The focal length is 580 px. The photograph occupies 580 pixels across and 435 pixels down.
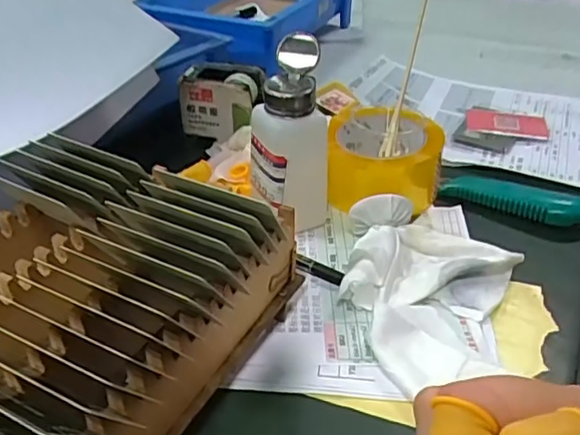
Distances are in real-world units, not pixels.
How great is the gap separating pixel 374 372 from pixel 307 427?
0.187 feet

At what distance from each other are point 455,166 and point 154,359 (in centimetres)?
38.8

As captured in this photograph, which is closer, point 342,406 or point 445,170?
point 342,406

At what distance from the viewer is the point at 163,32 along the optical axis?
20.23 inches

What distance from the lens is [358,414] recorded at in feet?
1.15

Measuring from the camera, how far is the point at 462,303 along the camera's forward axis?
422 millimetres

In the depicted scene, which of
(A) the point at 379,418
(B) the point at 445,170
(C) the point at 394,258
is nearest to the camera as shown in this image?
(A) the point at 379,418

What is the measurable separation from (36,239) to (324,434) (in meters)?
0.23

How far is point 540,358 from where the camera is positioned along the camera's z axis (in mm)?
386

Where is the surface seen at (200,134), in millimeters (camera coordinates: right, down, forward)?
(-91, -85, 593)

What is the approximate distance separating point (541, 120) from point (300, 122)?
34.3 cm

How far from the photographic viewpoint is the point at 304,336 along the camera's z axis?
1.310 feet

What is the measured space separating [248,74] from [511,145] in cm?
27.8

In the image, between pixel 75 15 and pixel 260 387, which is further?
pixel 75 15

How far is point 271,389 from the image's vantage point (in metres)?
0.36

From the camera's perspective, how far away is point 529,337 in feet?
1.32

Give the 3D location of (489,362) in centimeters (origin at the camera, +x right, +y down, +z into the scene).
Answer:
(12.7, 9.2, 37.0)

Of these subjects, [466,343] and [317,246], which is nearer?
[466,343]

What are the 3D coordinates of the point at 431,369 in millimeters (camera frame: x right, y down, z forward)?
(88, 95, 363)

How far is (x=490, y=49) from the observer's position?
0.79m

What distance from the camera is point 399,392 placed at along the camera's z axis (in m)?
0.36

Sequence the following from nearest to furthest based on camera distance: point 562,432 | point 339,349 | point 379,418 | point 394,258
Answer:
point 562,432, point 379,418, point 339,349, point 394,258

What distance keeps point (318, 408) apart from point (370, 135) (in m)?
0.27
